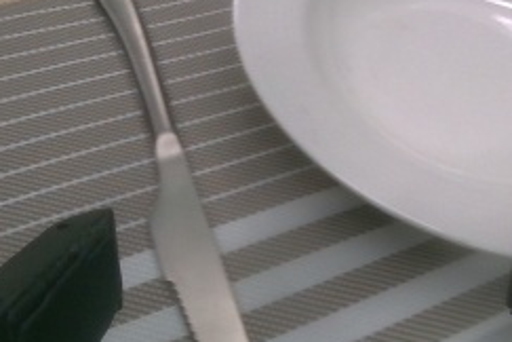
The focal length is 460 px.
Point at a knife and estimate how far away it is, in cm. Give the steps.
Position in the image: (184, 224)
Endpoints: (152, 229), (202, 213)
Size in pixels = sqrt((202 - 152)**2 + (229 - 213)**2) = 52 px
Real size ~ 1.9 cm
Depth = focal length * real size / size in pixels = 460 * 1.9 / 52 = 16.8 cm
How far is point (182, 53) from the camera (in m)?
0.213
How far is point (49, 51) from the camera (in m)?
0.207
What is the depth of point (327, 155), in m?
0.150
